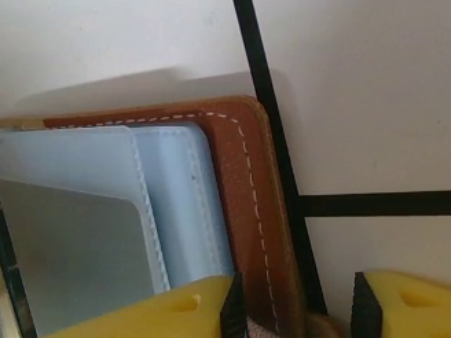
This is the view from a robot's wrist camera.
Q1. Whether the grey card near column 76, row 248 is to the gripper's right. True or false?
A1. false

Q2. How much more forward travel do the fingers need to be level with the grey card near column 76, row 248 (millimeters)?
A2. 19 mm

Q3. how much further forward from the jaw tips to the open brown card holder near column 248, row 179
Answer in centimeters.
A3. 0.7 cm

